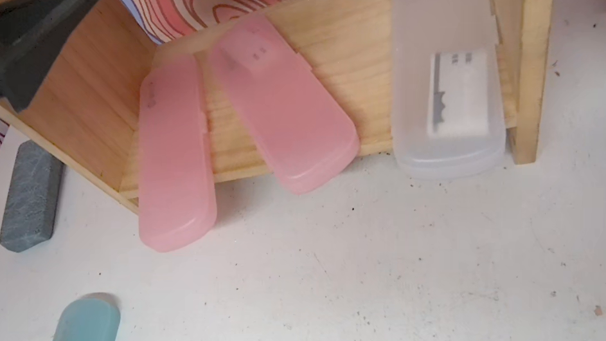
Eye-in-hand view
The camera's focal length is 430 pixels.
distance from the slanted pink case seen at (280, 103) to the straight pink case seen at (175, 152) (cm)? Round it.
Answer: 11 cm
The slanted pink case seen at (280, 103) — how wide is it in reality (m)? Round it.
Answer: 0.08 m
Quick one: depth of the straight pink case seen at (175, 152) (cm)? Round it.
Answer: 42 cm
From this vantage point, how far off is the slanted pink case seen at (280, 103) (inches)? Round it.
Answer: 15 in
